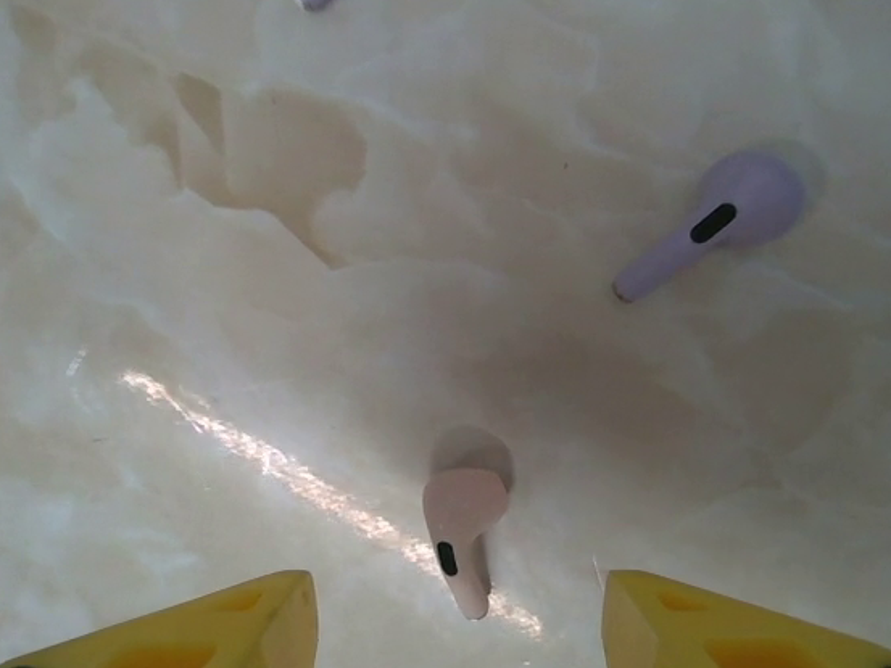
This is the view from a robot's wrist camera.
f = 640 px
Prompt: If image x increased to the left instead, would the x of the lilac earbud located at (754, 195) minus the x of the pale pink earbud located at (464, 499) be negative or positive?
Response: negative

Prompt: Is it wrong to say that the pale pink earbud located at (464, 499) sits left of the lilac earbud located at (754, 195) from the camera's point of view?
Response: no

